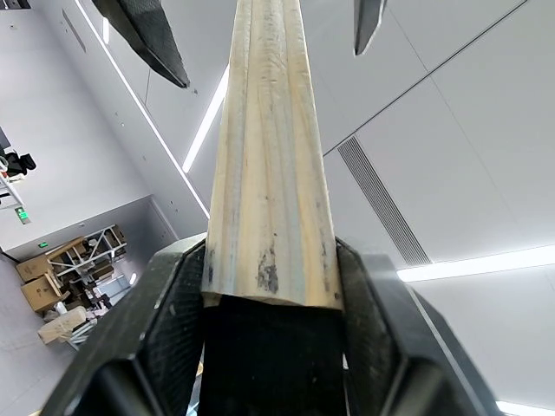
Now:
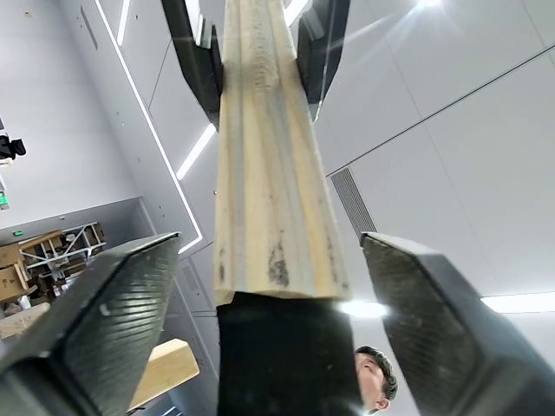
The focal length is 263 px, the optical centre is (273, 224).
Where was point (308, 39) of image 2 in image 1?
moved
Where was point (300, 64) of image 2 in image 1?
moved
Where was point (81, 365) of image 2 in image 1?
on the gripper
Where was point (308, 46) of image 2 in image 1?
moved
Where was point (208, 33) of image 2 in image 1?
moved
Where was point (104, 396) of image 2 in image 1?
on the gripper
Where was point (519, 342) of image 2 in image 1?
on the gripper
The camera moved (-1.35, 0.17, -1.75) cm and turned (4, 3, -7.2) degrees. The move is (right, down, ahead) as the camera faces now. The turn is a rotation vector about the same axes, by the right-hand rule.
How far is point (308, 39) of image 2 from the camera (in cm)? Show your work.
Match in image 1: it moved, so can't triangulate
Depth ≈ 10.8 cm
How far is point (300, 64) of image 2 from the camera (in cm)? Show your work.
Match in image 1: it moved, so can't triangulate
Depth ≈ 11.9 cm
